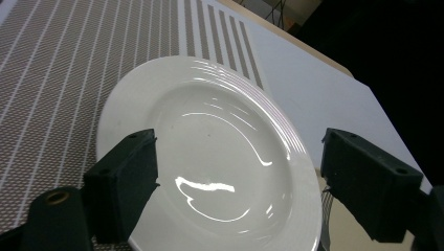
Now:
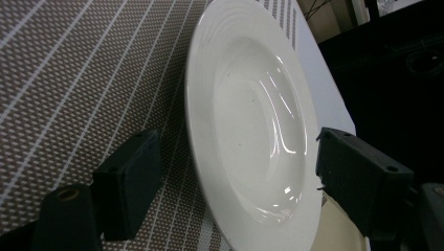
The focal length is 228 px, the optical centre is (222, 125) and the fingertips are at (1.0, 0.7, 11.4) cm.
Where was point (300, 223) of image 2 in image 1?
[295, 232]
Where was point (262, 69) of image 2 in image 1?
[207, 103]
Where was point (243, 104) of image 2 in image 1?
[198, 143]
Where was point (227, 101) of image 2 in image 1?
[178, 151]
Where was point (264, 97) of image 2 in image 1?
[222, 125]
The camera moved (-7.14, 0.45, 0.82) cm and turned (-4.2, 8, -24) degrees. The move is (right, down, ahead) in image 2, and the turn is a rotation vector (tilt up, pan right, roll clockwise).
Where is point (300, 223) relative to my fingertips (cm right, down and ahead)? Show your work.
Same point in image 1: (295, 232)
Lens distortion: small
Corrected for the turn = (295, 232) rotated by (4.2, -8, 24) degrees = (217, 223)
Shift in x = 217 - 300 = -83 px
Pixels from centre = 217 - 222 = -5 px
Depth = (focal length * move right - pixels from centre * move ahead) / shift = (228 * (-7.14) - (-5) * 0.82) / (-83) = (-1627.92 - (-4.1)) / (-83) = -1623.82 / (-83) = 19.6 cm
Right of the camera = (x - centre x) * depth / focal length = (300 - 222) * 19.6 / 228 = 6.7 cm
Down from the camera = (y - centre y) * depth / focal length = (223 - 125) * 19.6 / 228 = 8.4 cm
Offset = (right, down, depth) - fingertips = (6.7, 8.4, 19.6) - (1.0, 0.7, 11.4) = (5.7, 7.7, 8.2) cm
Between the fingers? no
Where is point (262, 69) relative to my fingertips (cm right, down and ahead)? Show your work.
Same point in image 1: (207, 103)
Lens distortion: small
Corrected for the turn = (207, 103) rotated by (4.2, -8, 24) degrees = (189, 75)
Shift in x = 189 - 262 = -73 px
Pixels from centre = 189 - 222 = -33 px
Depth = (focal length * move right - pixels from centre * move ahead) / shift = (228 * (-7.14) - (-33) * 0.82) / (-73) = (-1627.92 - (-27.06)) / (-73) = -1600.86 / (-73) = 21.9 cm
Right of the camera = (x - centre x) * depth / focal length = (262 - 222) * 21.9 / 228 = 3.8 cm
Down from the camera = (y - centre y) * depth / focal length = (69 - 125) * 21.9 / 228 = -5.4 cm
Offset = (right, down, depth) - fingertips = (3.8, -5.4, 21.9) - (1.0, 0.7, 11.4) = (2.8, -6.1, 10.5) cm
Between the fingers? no
